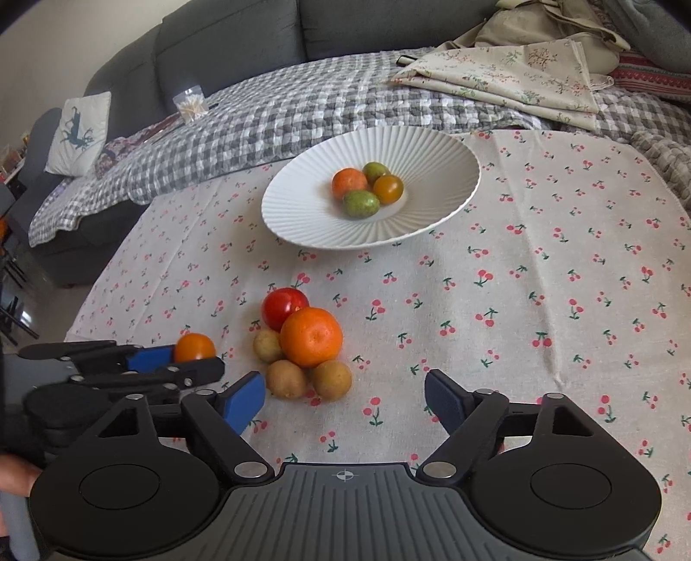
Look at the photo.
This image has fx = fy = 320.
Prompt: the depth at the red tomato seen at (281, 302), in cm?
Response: 23.5 cm or so.

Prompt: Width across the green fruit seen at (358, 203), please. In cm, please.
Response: Just about 3.4 cm.

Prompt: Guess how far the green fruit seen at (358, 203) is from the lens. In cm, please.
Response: I'd estimate 29.0 cm.

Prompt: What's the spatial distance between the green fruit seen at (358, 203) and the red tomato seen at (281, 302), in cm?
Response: It comes to 12.2 cm.

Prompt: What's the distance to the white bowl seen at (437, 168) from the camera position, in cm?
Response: Its depth is about 30.3 cm.

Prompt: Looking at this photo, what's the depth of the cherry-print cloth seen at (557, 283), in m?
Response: Roughly 0.211 m.

